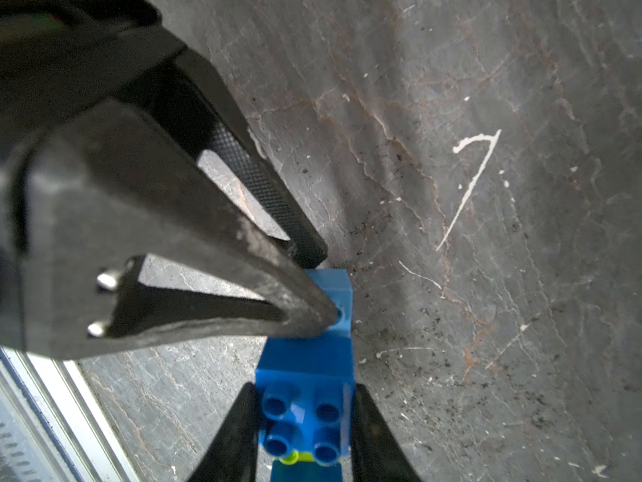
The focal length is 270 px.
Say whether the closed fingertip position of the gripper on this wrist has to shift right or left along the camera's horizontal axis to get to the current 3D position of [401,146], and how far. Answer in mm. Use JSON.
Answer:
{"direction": "right", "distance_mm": 50}

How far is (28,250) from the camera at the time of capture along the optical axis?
44mm

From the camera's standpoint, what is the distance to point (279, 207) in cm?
9.8

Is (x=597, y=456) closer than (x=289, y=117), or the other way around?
(x=289, y=117)

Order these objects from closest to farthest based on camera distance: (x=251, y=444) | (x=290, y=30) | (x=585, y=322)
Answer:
(x=251, y=444) < (x=290, y=30) < (x=585, y=322)

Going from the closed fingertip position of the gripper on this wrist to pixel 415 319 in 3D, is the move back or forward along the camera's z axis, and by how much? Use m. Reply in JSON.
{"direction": "forward", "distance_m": 0.090}

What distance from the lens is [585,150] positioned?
0.505 ft

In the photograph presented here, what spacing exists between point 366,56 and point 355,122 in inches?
1.25

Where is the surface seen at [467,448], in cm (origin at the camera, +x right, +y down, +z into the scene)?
(11.1, 14.7, 21.0)

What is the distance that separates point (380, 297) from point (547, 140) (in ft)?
0.408

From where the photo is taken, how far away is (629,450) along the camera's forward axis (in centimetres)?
20.1

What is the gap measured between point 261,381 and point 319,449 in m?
0.028

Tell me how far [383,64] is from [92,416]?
34.3 cm

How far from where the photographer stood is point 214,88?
8.0 centimetres

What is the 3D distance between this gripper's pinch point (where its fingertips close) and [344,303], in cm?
3.2

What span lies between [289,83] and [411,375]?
0.197 m

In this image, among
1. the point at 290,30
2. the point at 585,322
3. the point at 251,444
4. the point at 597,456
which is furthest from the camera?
the point at 597,456

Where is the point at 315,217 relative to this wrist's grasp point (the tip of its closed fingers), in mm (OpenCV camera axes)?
(0, -65, 77)

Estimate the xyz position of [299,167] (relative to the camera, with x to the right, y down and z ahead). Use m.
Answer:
(-0.014, -0.042, 0.165)

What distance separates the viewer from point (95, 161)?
4.0 cm

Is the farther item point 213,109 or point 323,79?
point 323,79

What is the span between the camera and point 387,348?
0.193 meters

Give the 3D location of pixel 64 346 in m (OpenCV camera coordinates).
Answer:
(-0.065, 0.025, 0.065)

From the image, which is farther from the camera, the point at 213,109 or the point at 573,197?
the point at 573,197

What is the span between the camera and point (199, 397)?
0.705 feet

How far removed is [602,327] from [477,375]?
0.259 ft

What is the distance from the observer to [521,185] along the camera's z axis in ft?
0.525
